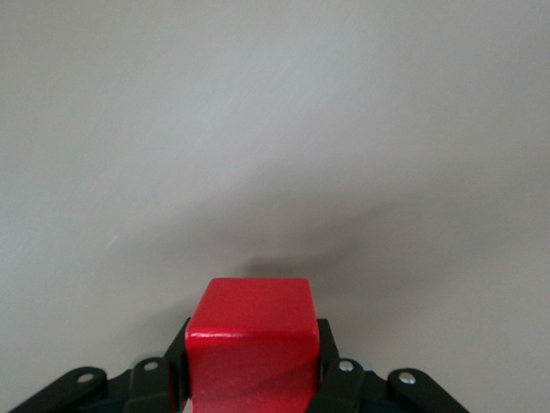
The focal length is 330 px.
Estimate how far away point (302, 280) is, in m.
0.163
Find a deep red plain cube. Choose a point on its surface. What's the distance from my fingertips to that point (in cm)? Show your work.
Where the fingertips would meet: pixel (256, 336), depth: about 16.4 cm
Deep red plain cube: pixel (253, 330), depth: about 12.2 cm
Forward = object depth - fingertip depth = 12.2 - 16.4 = -4.2 cm
Right of the fingertips: about 0.1 cm
Down from the fingertips: about -1.8 cm
Total distance = sqrt(forward^2 + right^2 + down^2) = sqrt((-4.2)^2 + 0.1^2 + (-1.8)^2) = 4.6 cm
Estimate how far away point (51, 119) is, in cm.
19.1
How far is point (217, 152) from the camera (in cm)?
19.7
